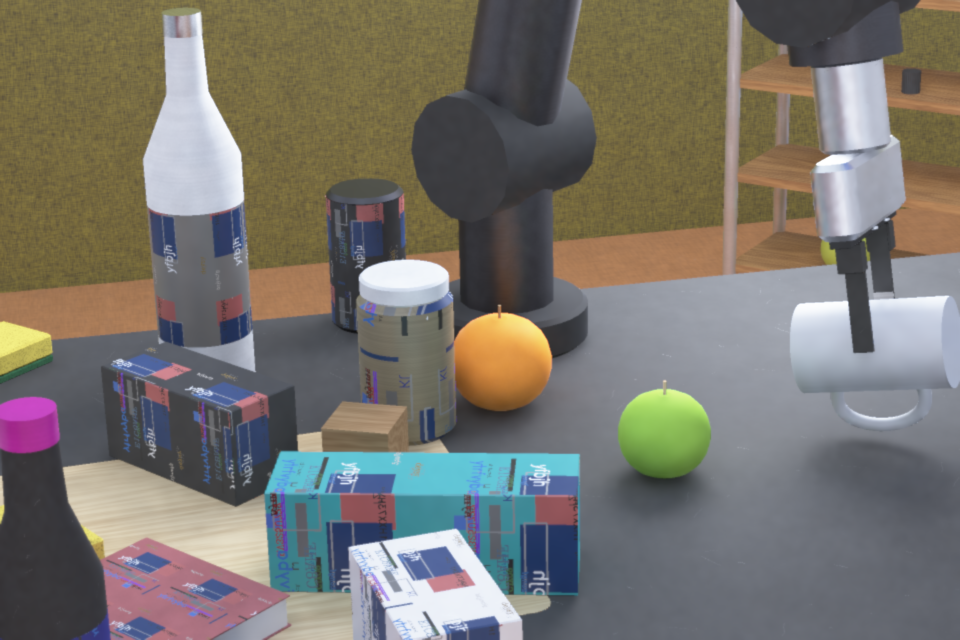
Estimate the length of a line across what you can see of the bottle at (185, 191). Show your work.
Real size ≈ 7.4 cm
Edge pixels: (146, 194), (242, 188)
Size in pixels = √((242 − 146)² + (194 − 188)²) = 96 px
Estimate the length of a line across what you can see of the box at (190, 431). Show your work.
Real size ≈ 9.4 cm
Edge pixels: (174, 481), (216, 359)
Size in pixels = √((216 − 174)² + (481 − 359)²) = 129 px
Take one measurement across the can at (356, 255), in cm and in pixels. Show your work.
Real size ≈ 6.5 cm
Edge pixels: (329, 257), (405, 254)
Size in pixels = √((405 − 329)² + (257 − 254)²) = 76 px
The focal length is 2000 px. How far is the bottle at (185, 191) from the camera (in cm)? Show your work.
Distance = focal length × real size / size in pixels = 2000 × 7.4 / 96 = 154.2 cm
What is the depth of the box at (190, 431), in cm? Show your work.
Distance = focal length × real size / size in pixels = 2000 × 9.4 / 129 = 145.7 cm
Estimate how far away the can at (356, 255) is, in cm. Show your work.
Distance = focal length × real size / size in pixels = 2000 × 6.5 / 76 = 171.1 cm
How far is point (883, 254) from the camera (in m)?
1.478
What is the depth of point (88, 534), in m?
1.296
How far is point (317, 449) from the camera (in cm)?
149.6
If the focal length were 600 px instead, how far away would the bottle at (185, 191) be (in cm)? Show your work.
Distance = focal length × real size / size in pixels = 600 × 7.4 / 96 = 46.2 cm
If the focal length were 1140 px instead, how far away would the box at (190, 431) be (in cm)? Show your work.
Distance = focal length × real size / size in pixels = 1140 × 9.4 / 129 = 83.1 cm
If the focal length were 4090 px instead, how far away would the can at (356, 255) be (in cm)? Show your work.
Distance = focal length × real size / size in pixels = 4090 × 6.5 / 76 = 349.8 cm
